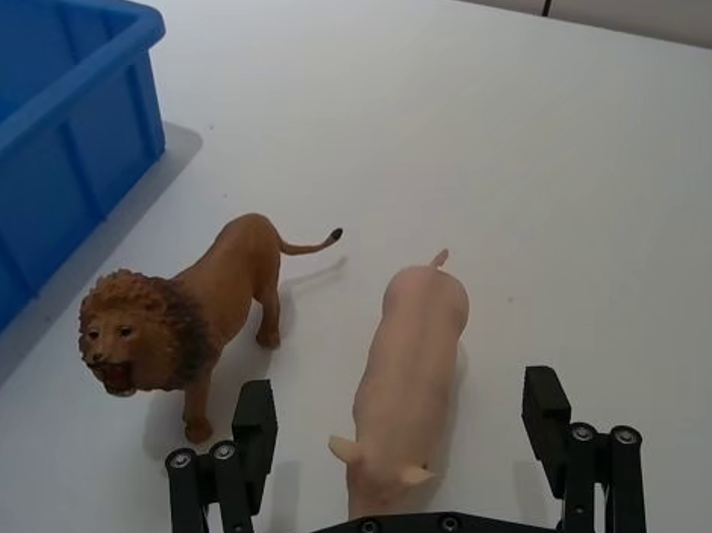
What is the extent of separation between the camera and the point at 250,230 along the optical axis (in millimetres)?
211

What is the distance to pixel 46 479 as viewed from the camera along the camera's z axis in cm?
19.8

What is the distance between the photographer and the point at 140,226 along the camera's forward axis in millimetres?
274

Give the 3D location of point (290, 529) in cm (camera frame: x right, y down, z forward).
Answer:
(-2.0, 8.2, 19.1)

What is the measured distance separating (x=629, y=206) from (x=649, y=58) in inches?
6.83

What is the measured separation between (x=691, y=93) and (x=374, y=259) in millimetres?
269

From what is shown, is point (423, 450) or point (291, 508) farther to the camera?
point (291, 508)

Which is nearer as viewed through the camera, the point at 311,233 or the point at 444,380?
the point at 444,380

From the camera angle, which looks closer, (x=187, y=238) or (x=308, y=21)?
(x=187, y=238)

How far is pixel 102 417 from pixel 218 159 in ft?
0.48

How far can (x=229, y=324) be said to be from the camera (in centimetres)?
19.3

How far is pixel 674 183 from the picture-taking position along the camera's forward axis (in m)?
0.32

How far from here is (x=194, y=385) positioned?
19.7 cm

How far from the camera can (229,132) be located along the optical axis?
0.33 meters

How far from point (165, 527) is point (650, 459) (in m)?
0.17

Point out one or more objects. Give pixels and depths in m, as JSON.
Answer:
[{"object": "lion", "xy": [190, 314], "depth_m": 0.172}]

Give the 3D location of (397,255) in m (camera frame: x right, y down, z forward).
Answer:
(0.019, -0.005, 0.272)

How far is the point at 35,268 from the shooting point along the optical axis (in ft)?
0.79
